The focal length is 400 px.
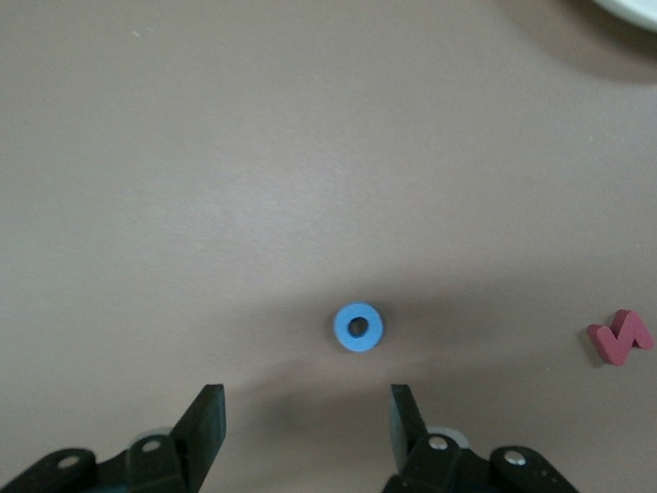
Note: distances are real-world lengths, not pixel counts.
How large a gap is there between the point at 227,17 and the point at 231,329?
0.170 metres

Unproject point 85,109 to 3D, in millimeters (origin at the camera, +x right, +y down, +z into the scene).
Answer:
(-136, -78, 217)

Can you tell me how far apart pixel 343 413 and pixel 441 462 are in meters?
0.118

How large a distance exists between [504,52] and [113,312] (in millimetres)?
255

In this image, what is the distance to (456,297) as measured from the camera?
0.213 m

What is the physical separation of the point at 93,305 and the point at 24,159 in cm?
9.0

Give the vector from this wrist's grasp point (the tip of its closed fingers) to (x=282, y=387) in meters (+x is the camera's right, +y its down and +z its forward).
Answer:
(-0.016, 0.012, 0.051)

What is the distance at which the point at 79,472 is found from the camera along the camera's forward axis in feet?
0.326

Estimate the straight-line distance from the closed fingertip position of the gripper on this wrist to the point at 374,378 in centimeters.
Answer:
6.0

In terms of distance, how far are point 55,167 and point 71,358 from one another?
10.6cm

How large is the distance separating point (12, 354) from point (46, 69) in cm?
15.9

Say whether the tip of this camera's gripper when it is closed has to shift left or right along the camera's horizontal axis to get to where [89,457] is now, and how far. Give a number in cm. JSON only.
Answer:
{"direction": "left", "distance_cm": 5.4}

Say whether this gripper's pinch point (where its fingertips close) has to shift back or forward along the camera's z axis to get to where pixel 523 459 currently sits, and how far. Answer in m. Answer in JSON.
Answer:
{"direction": "back", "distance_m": 0.064}

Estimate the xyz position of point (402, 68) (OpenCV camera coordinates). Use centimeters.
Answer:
(3.9, -9.9, 21.4)

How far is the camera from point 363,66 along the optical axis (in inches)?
8.44

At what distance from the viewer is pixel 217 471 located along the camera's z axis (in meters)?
0.215

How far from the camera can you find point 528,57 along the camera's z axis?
0.697 ft

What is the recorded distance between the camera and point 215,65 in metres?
0.216

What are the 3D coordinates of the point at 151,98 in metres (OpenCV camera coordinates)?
(-0.099, -0.084, 0.217)

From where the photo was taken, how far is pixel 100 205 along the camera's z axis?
217 mm

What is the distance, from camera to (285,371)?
0.215 m

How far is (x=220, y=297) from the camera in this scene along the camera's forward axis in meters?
0.216
